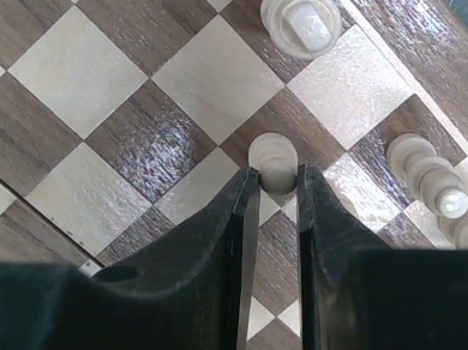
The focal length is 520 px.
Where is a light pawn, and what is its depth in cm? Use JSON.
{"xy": [274, 154], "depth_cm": 16.6}
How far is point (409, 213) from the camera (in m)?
0.183
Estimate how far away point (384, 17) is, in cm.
16.4
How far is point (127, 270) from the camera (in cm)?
7.6
